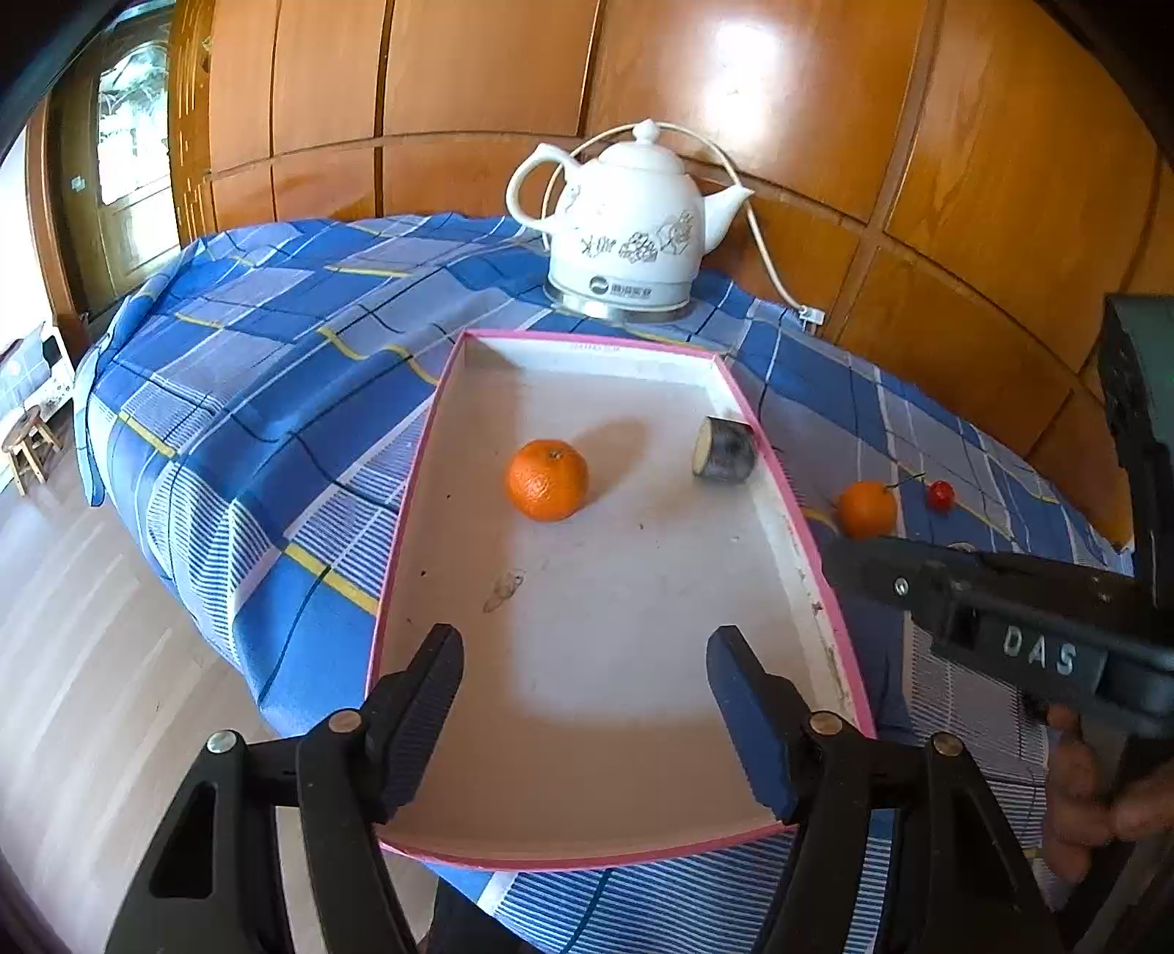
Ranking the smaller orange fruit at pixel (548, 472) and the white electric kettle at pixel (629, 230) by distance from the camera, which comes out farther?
The white electric kettle
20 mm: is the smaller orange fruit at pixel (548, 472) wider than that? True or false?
True
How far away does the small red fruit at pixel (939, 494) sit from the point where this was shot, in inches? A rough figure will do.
11 in
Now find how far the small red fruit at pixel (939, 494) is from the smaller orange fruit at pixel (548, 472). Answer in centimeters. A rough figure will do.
32 cm
